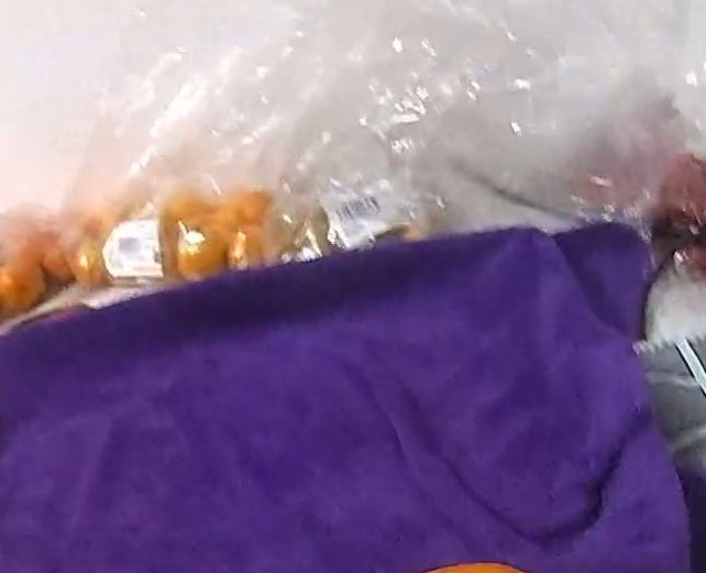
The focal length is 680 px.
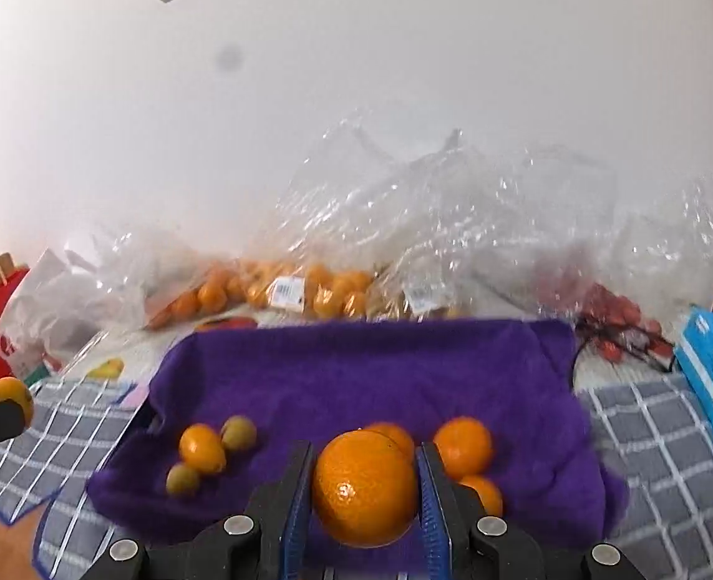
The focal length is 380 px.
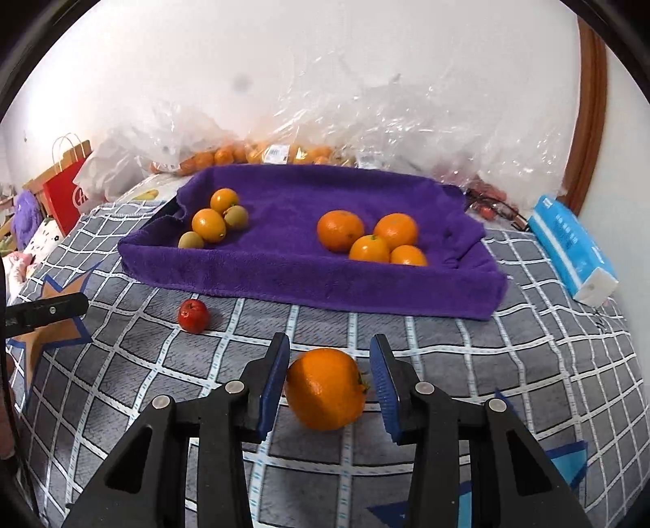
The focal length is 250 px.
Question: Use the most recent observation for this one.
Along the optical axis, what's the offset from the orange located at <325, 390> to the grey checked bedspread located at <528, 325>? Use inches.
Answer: It's 2.8 inches deeper.

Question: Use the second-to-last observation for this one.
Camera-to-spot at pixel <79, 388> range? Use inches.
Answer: Looks like 13.8 inches.

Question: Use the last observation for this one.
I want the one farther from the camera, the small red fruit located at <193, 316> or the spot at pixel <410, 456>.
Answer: the small red fruit located at <193, 316>

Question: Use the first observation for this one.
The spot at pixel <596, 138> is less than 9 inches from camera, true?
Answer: No

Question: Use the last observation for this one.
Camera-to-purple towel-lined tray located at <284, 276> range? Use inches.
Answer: Close to 6.7 inches.

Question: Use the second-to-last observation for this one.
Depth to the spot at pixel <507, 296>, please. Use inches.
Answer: 14.3 inches, roughly.

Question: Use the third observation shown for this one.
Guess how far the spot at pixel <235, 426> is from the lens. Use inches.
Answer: The camera is 2.4 inches from the spot at pixel <235, 426>.

